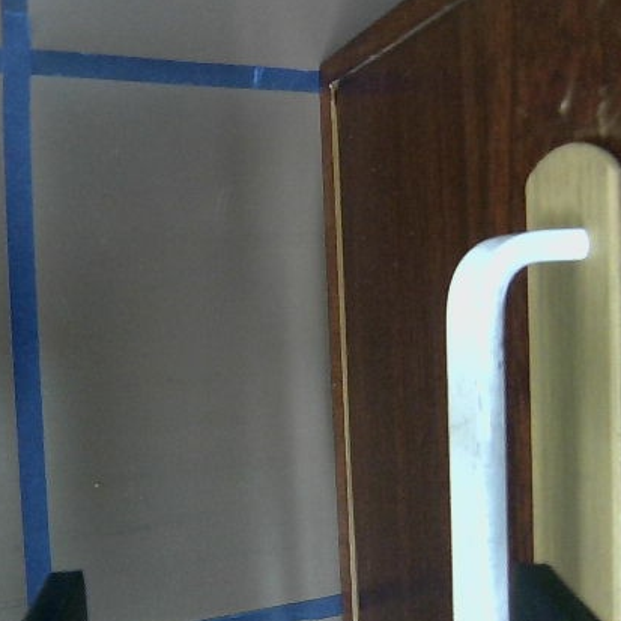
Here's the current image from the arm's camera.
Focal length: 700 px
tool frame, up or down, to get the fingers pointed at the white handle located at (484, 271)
up

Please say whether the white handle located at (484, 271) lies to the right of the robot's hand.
yes

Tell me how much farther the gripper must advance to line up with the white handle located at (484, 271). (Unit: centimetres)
1.2

